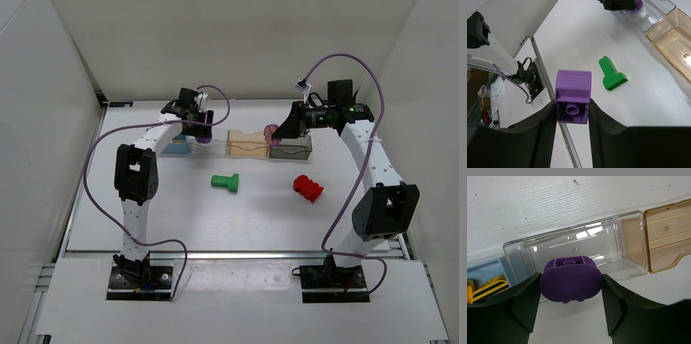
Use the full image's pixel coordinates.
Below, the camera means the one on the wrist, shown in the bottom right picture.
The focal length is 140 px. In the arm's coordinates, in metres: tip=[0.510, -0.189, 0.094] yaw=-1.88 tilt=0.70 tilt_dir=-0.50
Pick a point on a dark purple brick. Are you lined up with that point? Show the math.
Dark purple brick: pixel (572, 279)
Where the gripper would land, going straight down: (571, 276)
Gap right in the image ≈ -0.001 m
Gap up in the image ≈ 0.003 m
Image right, in the arm's axes = (cos(yaw), sin(yaw)) = (cos(-1.88), sin(-1.88)) = (-0.304, -0.953)
Image up, in the arm's axes = (-sin(yaw), cos(yaw)) = (0.953, -0.304)
Move = gap right × image right + gap up × image up = -0.001 × (-0.304, -0.953) + 0.003 × (0.953, -0.304) = (0.003, 0.000) m
New position = tip + move = (0.510, -0.189) + (0.003, 0.000) = (0.513, -0.189) m
Length of the move = √(0.003² + 0.000²) = 0.003 m
Lined up (within 0.02 m)? 0.003 < 0.02, so yes
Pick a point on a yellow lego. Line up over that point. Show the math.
Yellow lego: pixel (486, 289)
Where the gripper would land, going straight down: (571, 276)
Gap right in the image ≈ -0.109 m
Gap up in the image ≈ -0.029 m
Image right, in the arm's axes = (cos(yaw), sin(yaw)) = (cos(-1.88), sin(-1.88)) = (-0.304, -0.953)
Image up, in the arm's axes = (-sin(yaw), cos(yaw)) = (0.953, -0.304)
Move = gap right × image right + gap up × image up = -0.109 × (-0.304, -0.953) + (-0.029) × (0.953, -0.304) = (0.005, 0.113) m
New position = tip + move = (0.510, -0.189) + (0.005, 0.113) = (0.515, -0.076) m
Length of the move = √(0.005² + 0.113²) = 0.113 m
Lined up before moving (within 0.02 m)? 0.113 ≥ 0.02, so no
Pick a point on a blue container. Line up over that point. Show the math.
Blue container: pixel (484, 272)
Where the gripper would land, going straight down: (571, 276)
Gap right in the image ≈ -0.124 m
Gap up in the image ≈ -0.012 m (measured in the arm's xy plane; from this camera angle, the point appears above the landing spot)
Image right, in the arm's axes = (cos(yaw), sin(yaw)) = (cos(-1.88), sin(-1.88)) = (-0.304, -0.953)
Image up, in the arm's axes = (-sin(yaw), cos(yaw)) = (0.953, -0.304)
Move = gap right × image right + gap up × image up = -0.124 × (-0.304, -0.953) + (-0.012) × (0.953, -0.304) = (0.026, 0.122) m
New position = tip + move = (0.510, -0.189) + (0.026, 0.122) = (0.536, -0.067) m
Length of the move = √(0.026² + 0.122²) = 0.125 m
Lined up before moving (within 0.02 m)? 0.125 ≥ 0.02, so no
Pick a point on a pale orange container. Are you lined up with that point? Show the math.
Pale orange container: pixel (668, 232)
Where the gripper would land, going straight down: (571, 276)
Gap right in the image ≈ 0.177 m
Gap up in the image ≈ 0.049 m
Image right, in the arm's axes = (cos(yaw), sin(yaw)) = (cos(-1.88), sin(-1.88)) = (-0.304, -0.953)
Image up, in the arm's axes = (-sin(yaw), cos(yaw)) = (0.953, -0.304)
Move = gap right × image right + gap up × image up = 0.177 × (-0.304, -0.953) + 0.049 × (0.953, -0.304) = (-0.007, -0.184) m
New position = tip + move = (0.510, -0.189) + (-0.007, -0.184) = (0.503, -0.373) m
Length of the move = √((-0.007)² + (-0.184)²) = 0.184 m
Lined up (within 0.02 m)? 0.184 ≥ 0.02, so no
